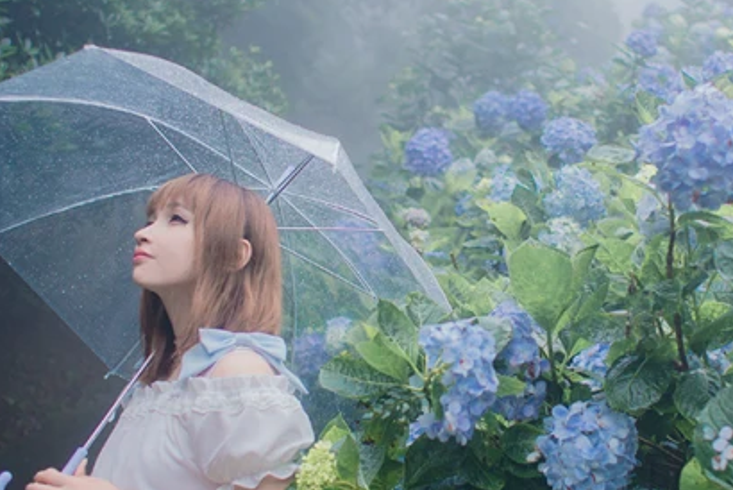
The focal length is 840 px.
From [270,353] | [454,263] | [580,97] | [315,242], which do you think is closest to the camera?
[270,353]

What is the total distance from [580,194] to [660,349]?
1.12 metres

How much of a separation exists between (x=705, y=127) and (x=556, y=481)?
59cm

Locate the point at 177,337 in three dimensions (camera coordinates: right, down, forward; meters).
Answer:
(-0.37, 0.18, 1.73)

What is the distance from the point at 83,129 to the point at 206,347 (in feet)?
2.55

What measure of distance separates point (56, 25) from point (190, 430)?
5145 mm

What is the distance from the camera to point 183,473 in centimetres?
155

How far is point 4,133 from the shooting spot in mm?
2175

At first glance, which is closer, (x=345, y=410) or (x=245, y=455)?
(x=245, y=455)

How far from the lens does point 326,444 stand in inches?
55.0

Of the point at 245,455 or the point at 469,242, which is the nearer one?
the point at 245,455

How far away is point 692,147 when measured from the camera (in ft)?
3.60

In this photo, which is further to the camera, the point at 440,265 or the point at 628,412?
the point at 440,265

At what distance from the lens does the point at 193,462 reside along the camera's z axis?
5.03 ft

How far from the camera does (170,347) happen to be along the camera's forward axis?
180cm

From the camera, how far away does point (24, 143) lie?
2163 mm

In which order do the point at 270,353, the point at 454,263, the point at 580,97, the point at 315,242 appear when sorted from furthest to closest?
the point at 580,97 → the point at 454,263 → the point at 315,242 → the point at 270,353

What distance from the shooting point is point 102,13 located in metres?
6.05

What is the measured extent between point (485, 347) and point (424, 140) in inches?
105

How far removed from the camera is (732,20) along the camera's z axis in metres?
6.20

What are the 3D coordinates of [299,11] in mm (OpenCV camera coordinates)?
(-1014, -3634, 13240)

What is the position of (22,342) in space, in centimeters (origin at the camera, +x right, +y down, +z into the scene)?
(-319, 91, 829)

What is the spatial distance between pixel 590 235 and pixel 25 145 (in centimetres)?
140
